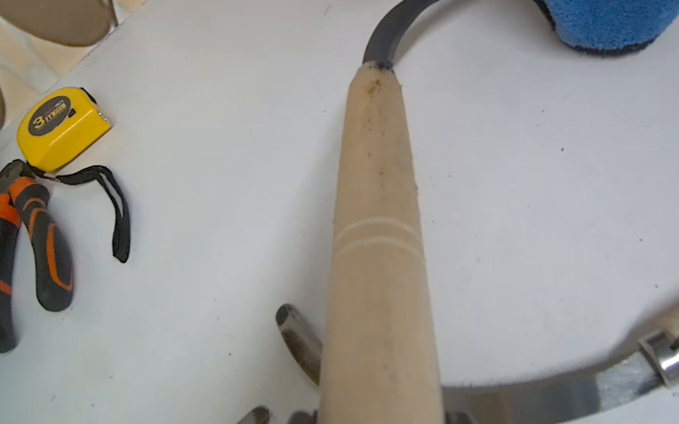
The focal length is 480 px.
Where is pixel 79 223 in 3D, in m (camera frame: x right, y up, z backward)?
(-0.169, -0.005, -0.335)

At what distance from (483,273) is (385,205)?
0.096 meters

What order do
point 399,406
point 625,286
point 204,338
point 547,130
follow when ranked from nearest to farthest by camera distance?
point 399,406 < point 625,286 < point 547,130 < point 204,338

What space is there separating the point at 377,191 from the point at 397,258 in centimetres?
2.7

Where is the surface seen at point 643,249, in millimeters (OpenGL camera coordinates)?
(125, -14, -188)

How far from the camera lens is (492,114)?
24.8 cm

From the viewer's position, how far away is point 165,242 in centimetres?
29.6

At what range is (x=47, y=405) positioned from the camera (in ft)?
0.890

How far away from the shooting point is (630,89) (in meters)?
0.222

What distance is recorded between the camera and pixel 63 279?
0.975ft

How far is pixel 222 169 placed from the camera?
30.9 cm

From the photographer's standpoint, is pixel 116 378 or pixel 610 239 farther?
pixel 116 378

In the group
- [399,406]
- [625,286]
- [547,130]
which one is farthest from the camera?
[547,130]

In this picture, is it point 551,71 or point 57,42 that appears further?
point 57,42

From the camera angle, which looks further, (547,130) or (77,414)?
(77,414)

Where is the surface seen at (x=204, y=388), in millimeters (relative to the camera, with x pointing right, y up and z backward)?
(-62, -76, -240)

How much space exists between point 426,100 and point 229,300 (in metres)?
0.149

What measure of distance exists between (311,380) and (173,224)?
136mm

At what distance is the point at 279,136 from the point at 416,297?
0.694 ft

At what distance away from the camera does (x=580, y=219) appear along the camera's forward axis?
20.4cm

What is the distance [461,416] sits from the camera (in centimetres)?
9.2

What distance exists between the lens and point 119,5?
485mm

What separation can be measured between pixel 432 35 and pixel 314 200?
0.126 m
